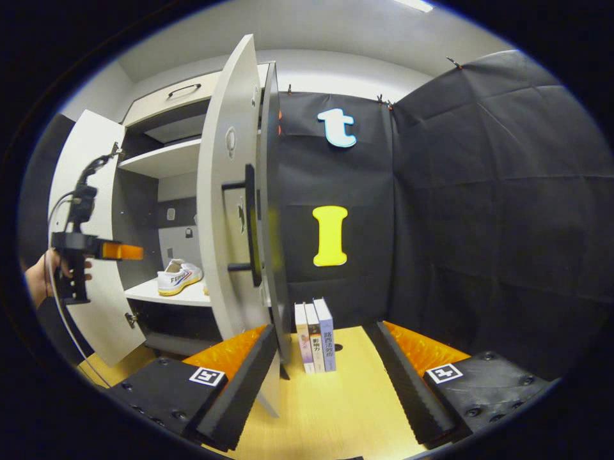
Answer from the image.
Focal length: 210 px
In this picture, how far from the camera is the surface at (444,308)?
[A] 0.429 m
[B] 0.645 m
[B]
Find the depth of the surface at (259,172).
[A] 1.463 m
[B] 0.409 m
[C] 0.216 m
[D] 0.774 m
[B]
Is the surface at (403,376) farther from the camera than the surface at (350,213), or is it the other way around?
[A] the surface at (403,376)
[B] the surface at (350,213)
[B]
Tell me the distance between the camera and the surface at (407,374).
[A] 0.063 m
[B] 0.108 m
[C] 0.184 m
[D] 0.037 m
[A]
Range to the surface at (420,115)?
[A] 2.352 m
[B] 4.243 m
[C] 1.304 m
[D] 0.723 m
[D]
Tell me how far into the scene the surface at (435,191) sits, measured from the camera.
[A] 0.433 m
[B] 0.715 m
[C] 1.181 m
[B]
